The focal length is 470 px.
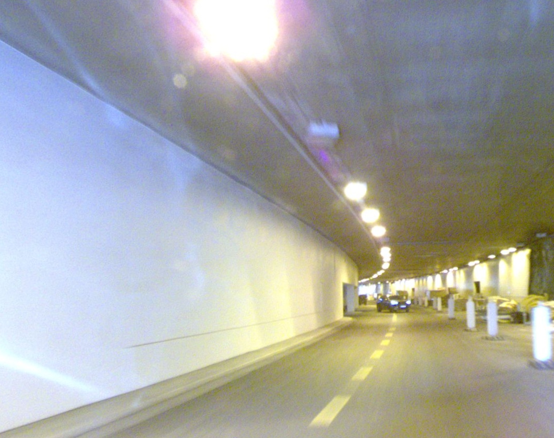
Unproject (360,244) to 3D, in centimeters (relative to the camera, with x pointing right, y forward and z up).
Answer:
(465, 2657, -132)

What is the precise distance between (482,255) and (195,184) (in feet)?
98.4

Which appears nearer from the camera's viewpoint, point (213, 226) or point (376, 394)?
point (376, 394)

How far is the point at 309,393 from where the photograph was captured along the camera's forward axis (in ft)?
26.2

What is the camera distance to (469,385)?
298 inches

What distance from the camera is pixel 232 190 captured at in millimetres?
12569

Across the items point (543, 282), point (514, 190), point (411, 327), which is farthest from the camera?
point (543, 282)

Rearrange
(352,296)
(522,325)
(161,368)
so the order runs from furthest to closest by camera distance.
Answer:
(352,296)
(522,325)
(161,368)

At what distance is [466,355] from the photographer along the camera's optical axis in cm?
1108

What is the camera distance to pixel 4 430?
19.9ft

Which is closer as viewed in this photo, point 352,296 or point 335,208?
point 335,208

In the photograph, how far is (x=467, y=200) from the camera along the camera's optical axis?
13717mm

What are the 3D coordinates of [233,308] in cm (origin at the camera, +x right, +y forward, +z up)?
(-98, 1215, -216)

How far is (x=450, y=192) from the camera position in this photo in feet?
41.4

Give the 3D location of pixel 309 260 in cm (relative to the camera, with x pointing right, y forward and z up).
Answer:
(139, 2004, -167)

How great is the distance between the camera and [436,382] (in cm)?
798

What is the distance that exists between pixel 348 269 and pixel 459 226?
14.6 meters

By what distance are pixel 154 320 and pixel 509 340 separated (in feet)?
35.1

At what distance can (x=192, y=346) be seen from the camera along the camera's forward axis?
10.0m

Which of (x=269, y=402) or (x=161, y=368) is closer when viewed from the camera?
(x=269, y=402)

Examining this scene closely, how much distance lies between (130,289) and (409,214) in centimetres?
1033

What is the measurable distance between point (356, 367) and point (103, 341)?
5.25 m

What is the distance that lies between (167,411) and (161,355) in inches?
60.1
